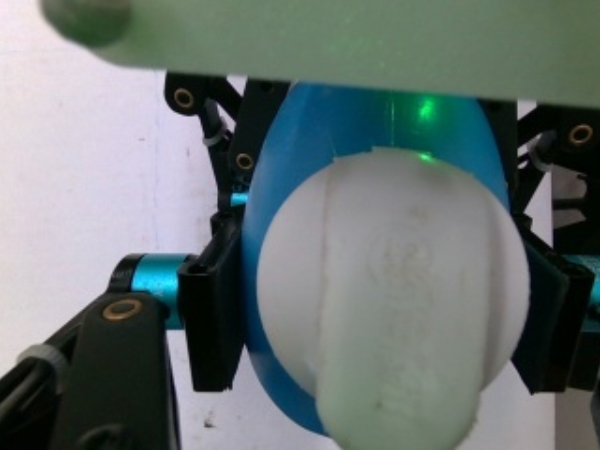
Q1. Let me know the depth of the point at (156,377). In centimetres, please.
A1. 5.8 centimeters.

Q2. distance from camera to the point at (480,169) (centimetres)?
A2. 7.9 centimeters.

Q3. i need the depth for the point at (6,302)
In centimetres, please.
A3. 34.6 centimeters.

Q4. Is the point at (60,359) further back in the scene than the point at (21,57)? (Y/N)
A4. N.

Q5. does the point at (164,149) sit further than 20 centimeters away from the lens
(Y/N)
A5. Y.

